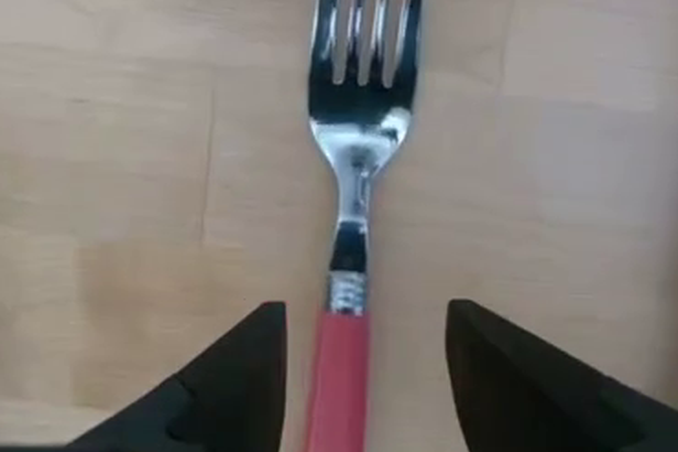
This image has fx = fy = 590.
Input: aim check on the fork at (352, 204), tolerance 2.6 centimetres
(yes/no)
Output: Yes
